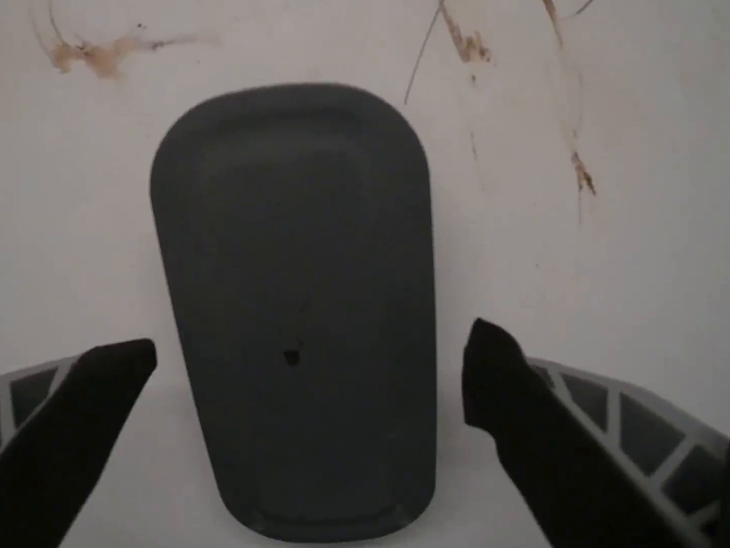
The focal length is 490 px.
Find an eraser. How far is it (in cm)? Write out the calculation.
Pixel: (294, 314)
Endpoints: (175, 326), (434, 303)
Span in the image = √((434 − 175)² + (326 − 303)²) = 260 px
Actual span ≈ 5.9 cm
Distance from the camera = focal length × actual span ÷ span in the image = 490 × 5.9 ÷ 260 = 11.1 cm
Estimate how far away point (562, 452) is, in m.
0.074
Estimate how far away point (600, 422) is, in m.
0.075
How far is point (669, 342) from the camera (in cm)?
13.4
